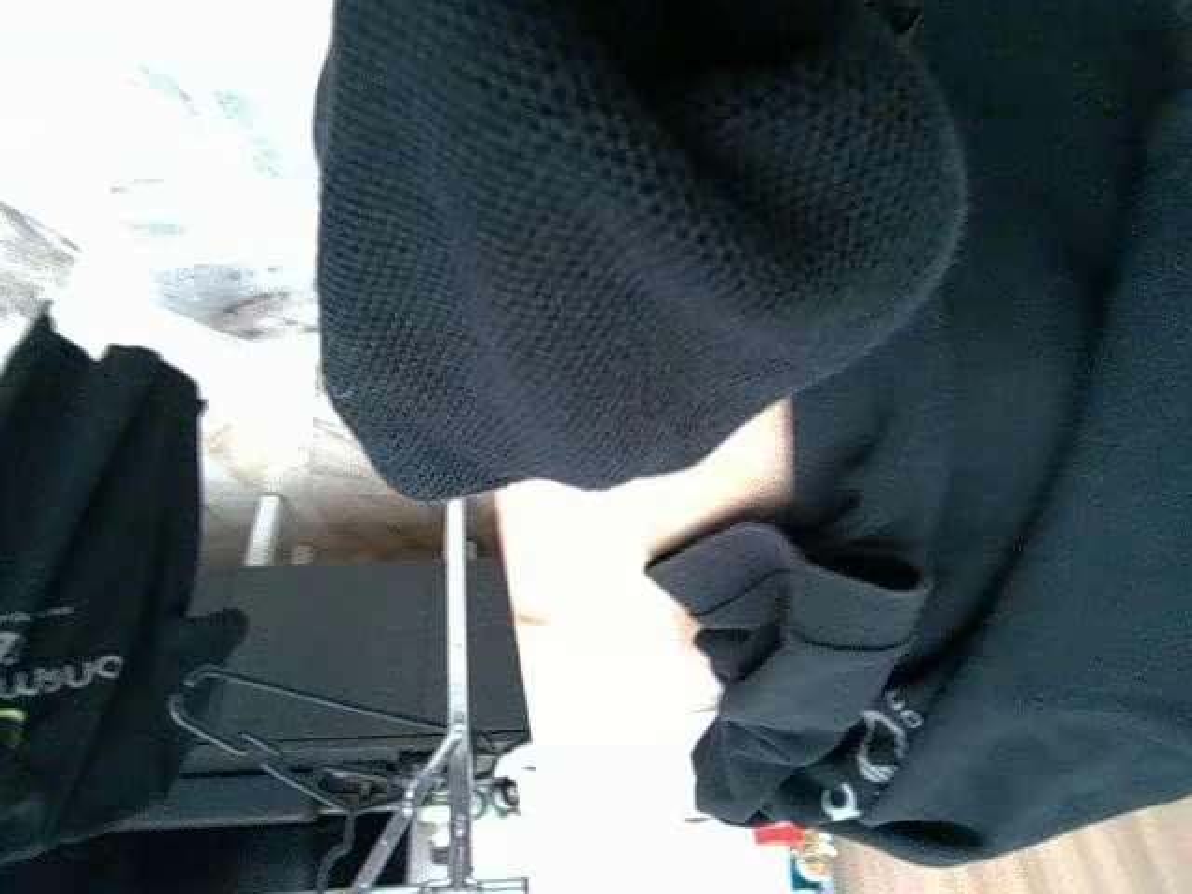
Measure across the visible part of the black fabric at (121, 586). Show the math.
Real size ≈ 54.0 cm
Edge pixels: (121, 349), (121, 816)
Size in pixels = 816 − 349 = 467 px
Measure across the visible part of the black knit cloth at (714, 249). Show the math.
Real size ≈ 6.3 cm
Edge pixels: (321, 249), (950, 249)
Size in pixels = 950 − 321 = 629 px
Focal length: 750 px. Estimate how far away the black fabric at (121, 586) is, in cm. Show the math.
Distance = focal length × real size ÷ size in pixels = 750 × 54.0 ÷ 467 = 86.7 cm
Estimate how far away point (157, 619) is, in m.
0.832
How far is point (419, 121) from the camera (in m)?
0.066
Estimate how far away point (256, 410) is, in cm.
135.3
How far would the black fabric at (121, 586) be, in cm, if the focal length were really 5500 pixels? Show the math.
Distance = focal length × real size ÷ size in pixels = 5500 × 54.0 ÷ 467 = 636.0 cm
